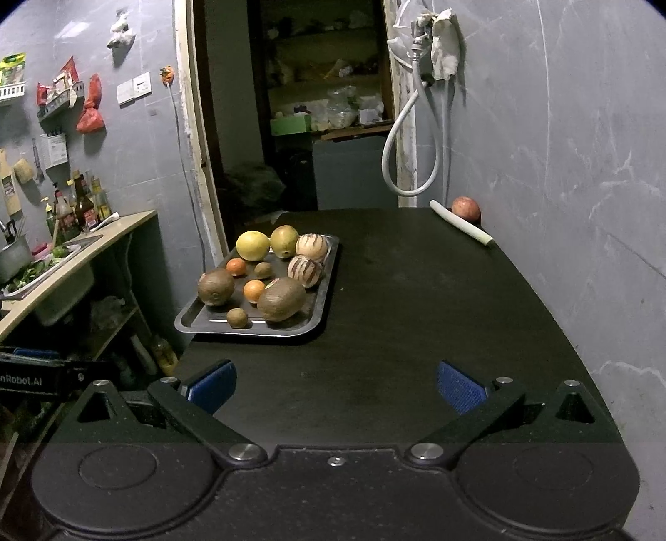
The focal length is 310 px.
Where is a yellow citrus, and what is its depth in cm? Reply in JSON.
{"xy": [253, 246], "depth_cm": 52.6}
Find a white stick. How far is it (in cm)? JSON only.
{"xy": [460, 227], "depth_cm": 59.1}
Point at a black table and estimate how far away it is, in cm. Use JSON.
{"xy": [416, 333], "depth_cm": 35.6}
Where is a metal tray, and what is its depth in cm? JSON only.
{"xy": [325, 291], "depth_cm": 42.2}
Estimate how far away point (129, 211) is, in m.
1.054
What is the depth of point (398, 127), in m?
0.764
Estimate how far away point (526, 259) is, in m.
0.432
